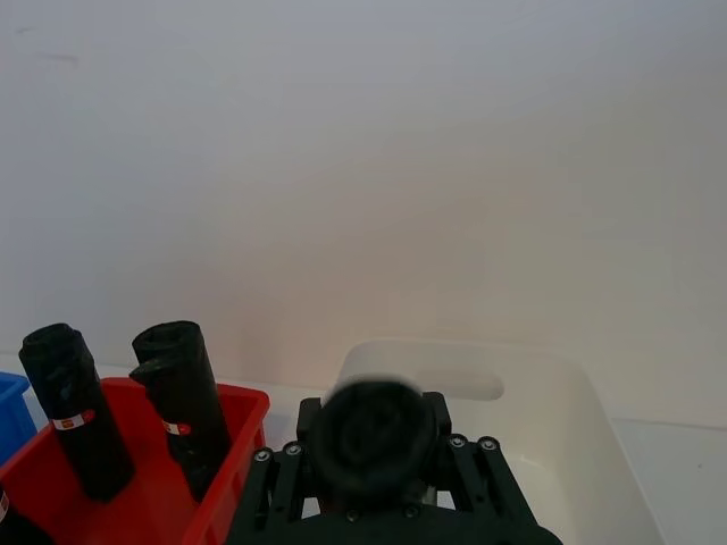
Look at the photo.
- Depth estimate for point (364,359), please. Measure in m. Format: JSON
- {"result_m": 0.388}
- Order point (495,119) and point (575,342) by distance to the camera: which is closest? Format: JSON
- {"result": "point (495,119)"}
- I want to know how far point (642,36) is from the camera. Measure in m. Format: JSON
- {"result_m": 0.310}
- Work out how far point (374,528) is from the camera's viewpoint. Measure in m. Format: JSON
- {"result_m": 0.107}
